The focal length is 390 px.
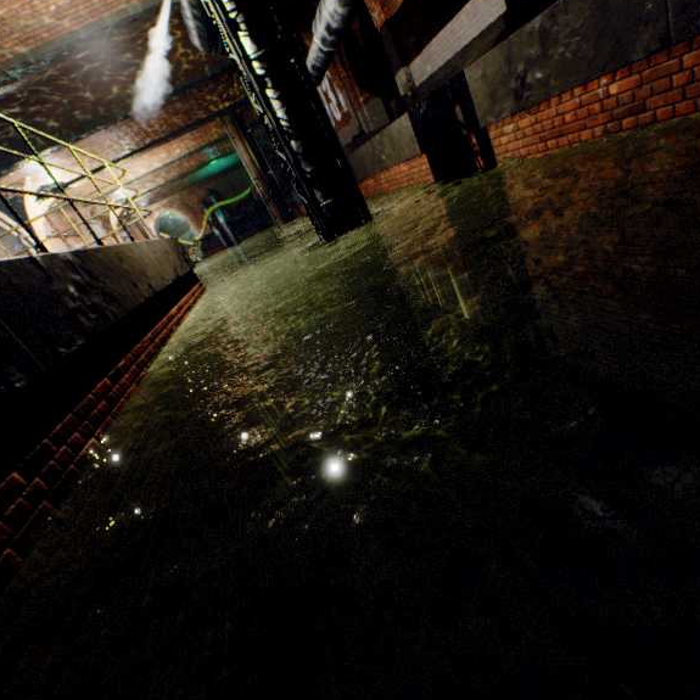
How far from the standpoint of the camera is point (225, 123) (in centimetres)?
2056

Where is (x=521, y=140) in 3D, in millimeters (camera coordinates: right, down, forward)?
(2019, -2458, 4517)

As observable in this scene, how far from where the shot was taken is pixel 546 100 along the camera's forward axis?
12.6 ft

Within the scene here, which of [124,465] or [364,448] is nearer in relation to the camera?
[124,465]

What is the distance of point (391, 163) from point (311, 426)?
586 cm

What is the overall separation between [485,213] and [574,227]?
1.78 m

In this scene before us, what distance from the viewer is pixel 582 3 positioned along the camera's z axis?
3071 mm

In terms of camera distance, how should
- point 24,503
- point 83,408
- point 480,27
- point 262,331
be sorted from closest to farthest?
point 24,503
point 83,408
point 480,27
point 262,331

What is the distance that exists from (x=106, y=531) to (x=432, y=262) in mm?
8154

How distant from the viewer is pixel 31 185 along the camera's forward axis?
16324 mm

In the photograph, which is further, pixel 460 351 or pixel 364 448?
pixel 460 351

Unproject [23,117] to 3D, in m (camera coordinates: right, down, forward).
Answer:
(-9.16, -6.55, 11.37)

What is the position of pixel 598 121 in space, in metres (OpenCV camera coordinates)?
(2.28, -2.10, 3.51)

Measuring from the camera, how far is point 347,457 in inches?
287

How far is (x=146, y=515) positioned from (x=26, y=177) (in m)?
18.8

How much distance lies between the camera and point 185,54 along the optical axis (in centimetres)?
1209

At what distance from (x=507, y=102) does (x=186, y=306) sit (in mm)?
5218

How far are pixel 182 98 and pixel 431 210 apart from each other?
1319cm

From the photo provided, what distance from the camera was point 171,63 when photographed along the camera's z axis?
39.9 feet

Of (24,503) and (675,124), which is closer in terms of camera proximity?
(24,503)

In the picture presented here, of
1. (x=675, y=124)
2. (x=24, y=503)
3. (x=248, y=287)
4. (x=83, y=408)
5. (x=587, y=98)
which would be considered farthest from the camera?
(x=248, y=287)

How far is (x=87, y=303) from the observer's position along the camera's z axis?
3.24 m

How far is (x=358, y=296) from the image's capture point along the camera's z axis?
20.8 ft
